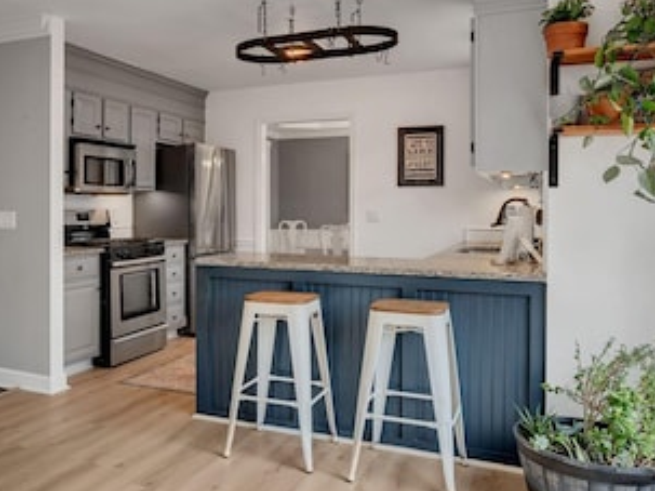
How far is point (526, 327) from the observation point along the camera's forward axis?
3.01m

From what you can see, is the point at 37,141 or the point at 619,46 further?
the point at 37,141

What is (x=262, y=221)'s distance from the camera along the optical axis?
20.9 ft

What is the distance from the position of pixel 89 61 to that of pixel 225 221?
6.64 feet

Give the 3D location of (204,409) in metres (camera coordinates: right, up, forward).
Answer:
(-0.71, -0.92, 3.58)

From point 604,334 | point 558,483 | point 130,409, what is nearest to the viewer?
point 558,483

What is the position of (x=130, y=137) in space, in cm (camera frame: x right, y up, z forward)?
(-167, 91, 517)

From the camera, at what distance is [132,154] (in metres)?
5.21

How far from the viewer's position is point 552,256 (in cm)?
291

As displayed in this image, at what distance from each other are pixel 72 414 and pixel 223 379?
0.90m

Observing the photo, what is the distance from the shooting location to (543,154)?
3.04m

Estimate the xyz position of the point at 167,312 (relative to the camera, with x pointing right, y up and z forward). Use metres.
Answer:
(-1.39, -0.57, 5.37)

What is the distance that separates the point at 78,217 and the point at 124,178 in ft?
1.74

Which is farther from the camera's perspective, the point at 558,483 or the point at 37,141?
the point at 37,141

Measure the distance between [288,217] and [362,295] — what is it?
6.57 m

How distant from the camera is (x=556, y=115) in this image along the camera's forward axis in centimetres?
286

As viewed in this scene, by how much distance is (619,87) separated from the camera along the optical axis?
2612mm

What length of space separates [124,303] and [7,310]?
90cm

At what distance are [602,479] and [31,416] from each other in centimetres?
279

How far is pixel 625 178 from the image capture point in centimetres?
281

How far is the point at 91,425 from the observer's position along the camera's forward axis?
3.35 m

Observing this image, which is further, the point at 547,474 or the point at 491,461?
the point at 491,461

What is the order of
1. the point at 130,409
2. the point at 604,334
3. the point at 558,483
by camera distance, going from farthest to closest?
the point at 130,409 > the point at 604,334 > the point at 558,483
